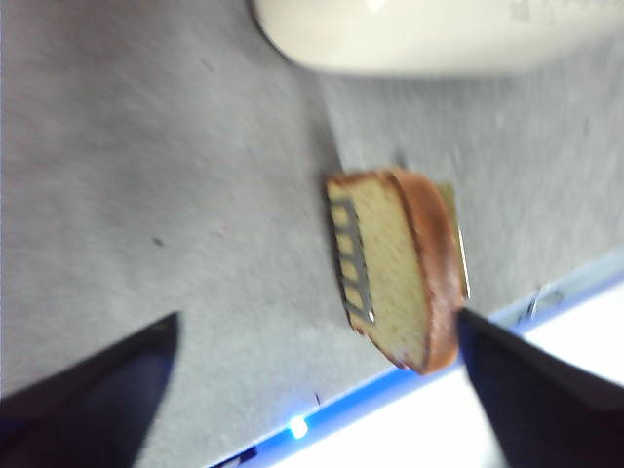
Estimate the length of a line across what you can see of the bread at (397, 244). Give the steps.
Physical span ≈ 10.9 cm
Endpoints: (387, 169), (416, 371)
Span in the image = √((416 − 387)² + (371 − 169)²) = 204 px
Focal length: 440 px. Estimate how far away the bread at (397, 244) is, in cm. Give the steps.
Distance = focal length × physical span ÷ span in the image = 440 × 10.9 ÷ 204 = 23.5 cm
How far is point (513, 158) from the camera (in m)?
0.381
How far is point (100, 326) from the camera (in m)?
0.270
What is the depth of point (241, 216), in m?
0.299
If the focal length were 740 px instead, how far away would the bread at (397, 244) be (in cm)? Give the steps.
Distance = focal length × physical span ÷ span in the image = 740 × 10.9 ÷ 204 = 39.5 cm
